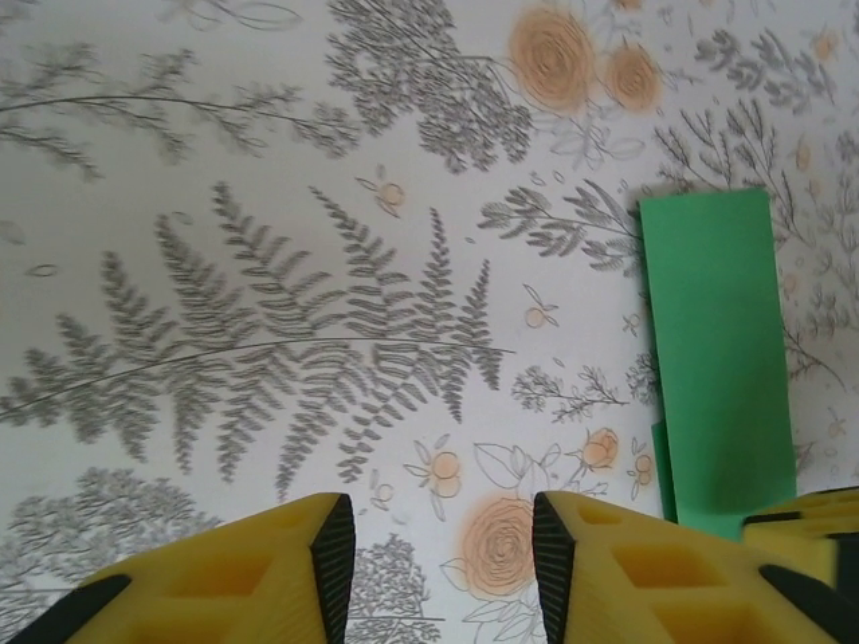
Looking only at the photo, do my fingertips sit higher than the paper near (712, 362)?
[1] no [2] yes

1

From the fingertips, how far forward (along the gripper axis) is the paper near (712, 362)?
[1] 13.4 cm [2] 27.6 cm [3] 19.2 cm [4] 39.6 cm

1

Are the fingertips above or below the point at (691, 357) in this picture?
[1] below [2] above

1

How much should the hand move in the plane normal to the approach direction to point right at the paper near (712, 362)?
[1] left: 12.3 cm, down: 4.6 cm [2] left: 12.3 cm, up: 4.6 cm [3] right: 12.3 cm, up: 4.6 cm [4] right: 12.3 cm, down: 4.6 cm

4

